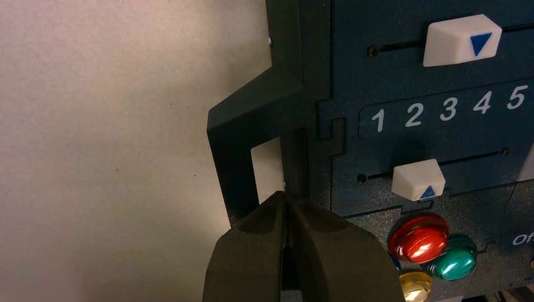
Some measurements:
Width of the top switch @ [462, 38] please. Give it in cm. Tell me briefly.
Edge to edge, the top switch @ [462, 38] spans 1.5 cm.
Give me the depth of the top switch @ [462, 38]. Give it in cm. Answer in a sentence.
The distance from the camera to the top switch @ [462, 38] comes out to 8.6 cm.
